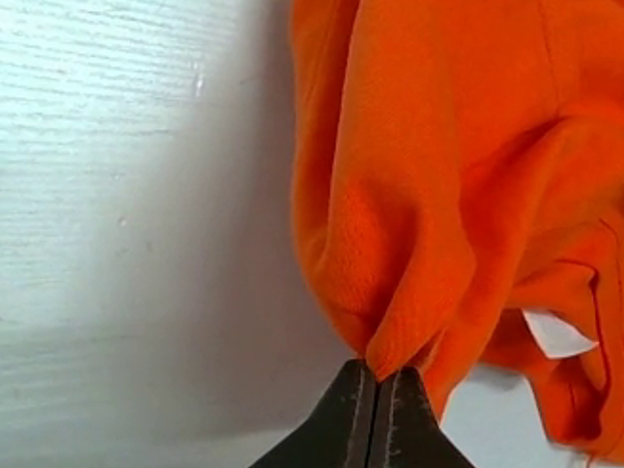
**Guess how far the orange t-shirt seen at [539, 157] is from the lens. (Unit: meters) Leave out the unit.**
0.235

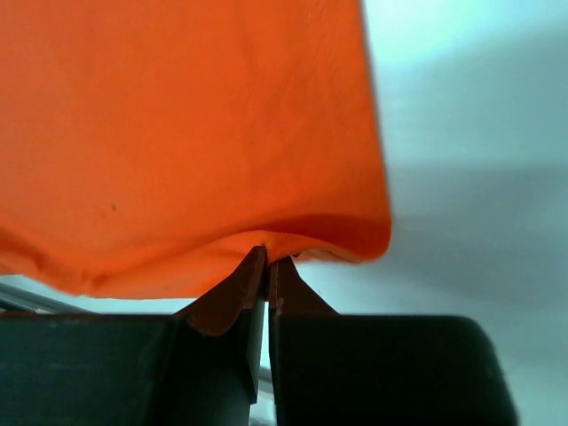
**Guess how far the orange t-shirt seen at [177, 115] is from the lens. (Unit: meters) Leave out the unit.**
0.182

